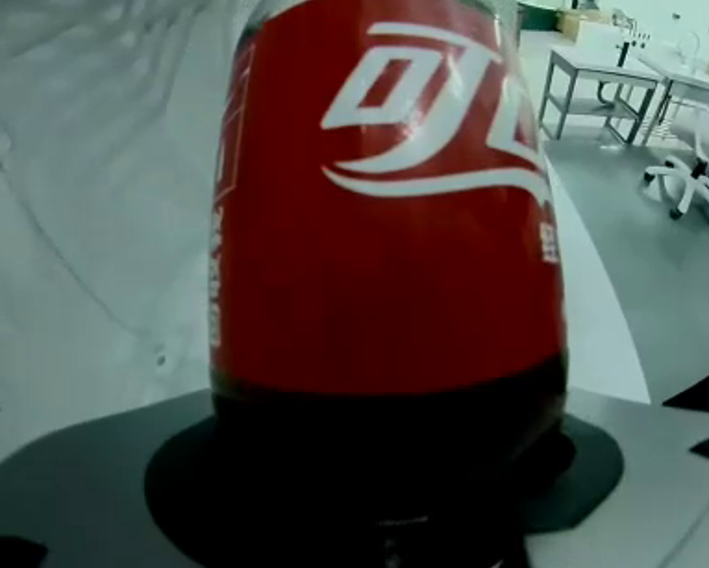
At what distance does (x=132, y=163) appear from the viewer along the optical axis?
172mm

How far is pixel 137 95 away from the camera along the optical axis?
0.16 meters

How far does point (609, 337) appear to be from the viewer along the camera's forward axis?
0.569 ft

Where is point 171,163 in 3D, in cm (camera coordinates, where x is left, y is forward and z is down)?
(16.0, 20.4, -9.6)

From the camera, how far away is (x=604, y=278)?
7.76 inches

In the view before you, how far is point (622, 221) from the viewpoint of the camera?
96.3cm

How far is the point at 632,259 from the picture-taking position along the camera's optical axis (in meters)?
0.88

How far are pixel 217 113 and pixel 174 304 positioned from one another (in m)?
0.16

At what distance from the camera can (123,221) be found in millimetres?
175

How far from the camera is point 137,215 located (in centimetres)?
18.6

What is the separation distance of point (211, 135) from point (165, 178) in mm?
56

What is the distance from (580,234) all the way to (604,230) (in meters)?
1.18

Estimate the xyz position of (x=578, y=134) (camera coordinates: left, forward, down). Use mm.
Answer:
(-1423, 1275, -906)

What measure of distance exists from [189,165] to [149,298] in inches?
4.74

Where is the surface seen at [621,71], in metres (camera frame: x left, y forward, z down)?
(-1.439, 0.829, -1.091)

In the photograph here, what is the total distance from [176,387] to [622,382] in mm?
324

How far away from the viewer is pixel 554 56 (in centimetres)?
104.3

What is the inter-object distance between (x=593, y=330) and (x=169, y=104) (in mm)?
395
